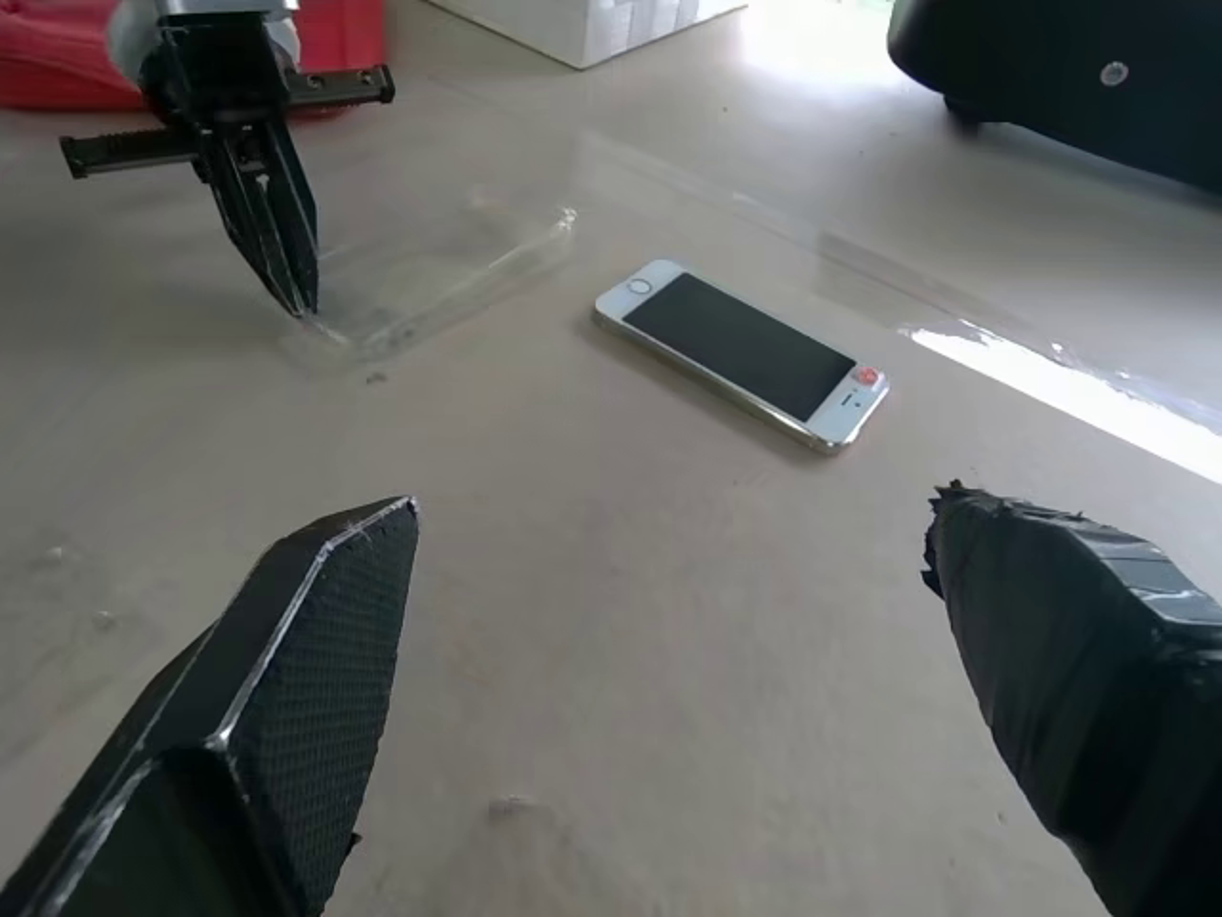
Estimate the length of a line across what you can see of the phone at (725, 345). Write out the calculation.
Physical size ≈ 11.7 cm
Endpoints: (614, 286), (866, 421)
Apparent size = √((866 - 614)² + (421 - 286)²) = 286 px
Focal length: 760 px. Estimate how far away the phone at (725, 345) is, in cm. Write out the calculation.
Depth = focal length · physical size / apparent size = 760 · 11.7 / 286 = 31.1 cm
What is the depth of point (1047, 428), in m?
0.288
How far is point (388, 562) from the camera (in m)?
0.091
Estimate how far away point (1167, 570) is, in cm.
7.0
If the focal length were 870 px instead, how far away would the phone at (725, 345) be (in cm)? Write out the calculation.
Depth = focal length · physical size / apparent size = 870 · 11.7 / 286 = 35.6 cm
